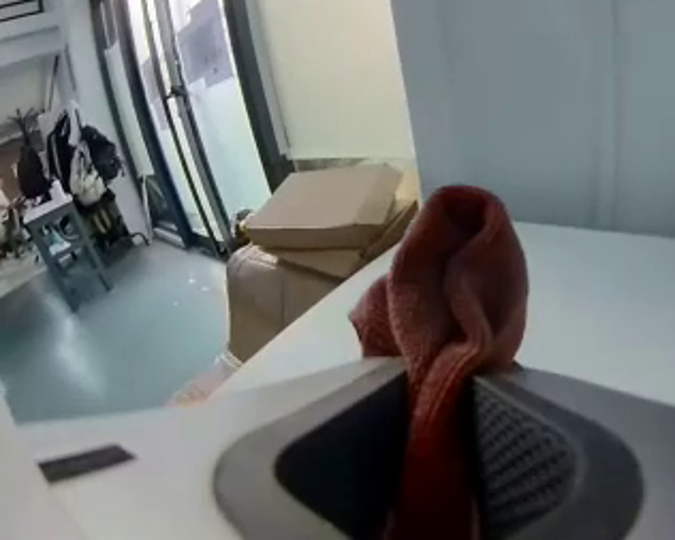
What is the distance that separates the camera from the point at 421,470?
0.100m

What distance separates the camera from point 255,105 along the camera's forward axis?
4.049ft

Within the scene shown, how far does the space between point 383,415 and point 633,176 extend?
1.774 feet

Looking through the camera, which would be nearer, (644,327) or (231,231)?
(644,327)

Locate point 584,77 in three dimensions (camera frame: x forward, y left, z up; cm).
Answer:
(32.4, -35.7, 27.8)

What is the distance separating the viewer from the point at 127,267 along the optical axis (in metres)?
2.660

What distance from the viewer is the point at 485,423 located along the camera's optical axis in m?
0.088

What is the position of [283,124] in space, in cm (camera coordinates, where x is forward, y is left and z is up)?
(127.9, 24.9, 59.3)

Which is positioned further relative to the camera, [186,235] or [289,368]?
[186,235]

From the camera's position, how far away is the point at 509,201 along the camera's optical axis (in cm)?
51.3

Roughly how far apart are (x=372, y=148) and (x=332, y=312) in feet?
2.573

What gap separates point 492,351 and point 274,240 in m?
0.555

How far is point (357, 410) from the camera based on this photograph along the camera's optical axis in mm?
88

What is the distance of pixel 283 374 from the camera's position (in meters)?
0.354

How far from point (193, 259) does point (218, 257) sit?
29.7 cm

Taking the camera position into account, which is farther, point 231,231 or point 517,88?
point 231,231

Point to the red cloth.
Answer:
(453, 278)

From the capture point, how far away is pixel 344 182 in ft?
1.968
